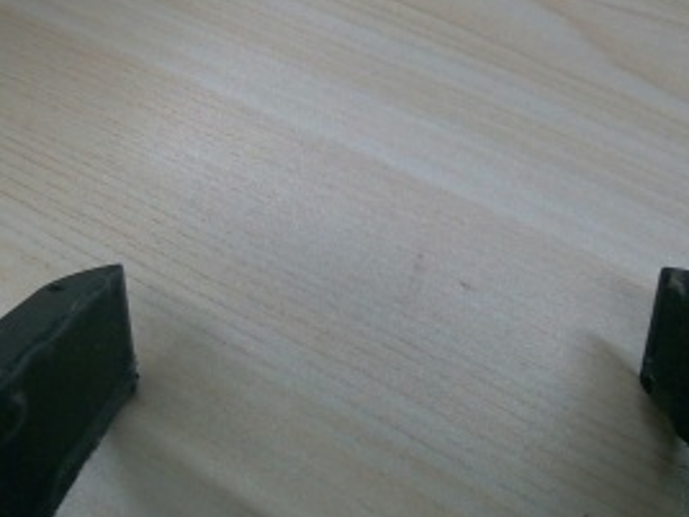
the spot at pixel x=448, y=68 → the spot at pixel x=78, y=374 length (cm)	10
the spot at pixel x=235, y=189 → the spot at pixel x=371, y=99 length (cm)	4
the spot at pixel x=253, y=70 → the spot at pixel x=253, y=402 length (cm)	8
